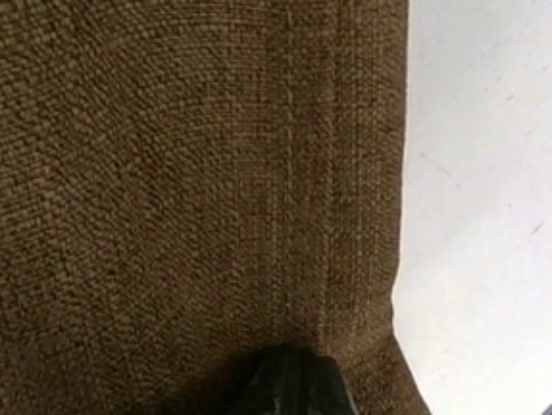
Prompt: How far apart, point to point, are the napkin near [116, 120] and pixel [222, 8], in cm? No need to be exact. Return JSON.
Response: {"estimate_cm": 2}

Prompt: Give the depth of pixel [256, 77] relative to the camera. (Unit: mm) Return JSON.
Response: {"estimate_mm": 119}

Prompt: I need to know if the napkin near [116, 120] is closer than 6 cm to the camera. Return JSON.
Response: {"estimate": false}

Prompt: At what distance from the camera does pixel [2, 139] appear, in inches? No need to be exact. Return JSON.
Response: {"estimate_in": 4}

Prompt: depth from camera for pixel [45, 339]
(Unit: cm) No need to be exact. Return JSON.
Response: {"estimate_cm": 11}

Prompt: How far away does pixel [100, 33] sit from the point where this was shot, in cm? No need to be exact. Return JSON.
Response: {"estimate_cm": 10}

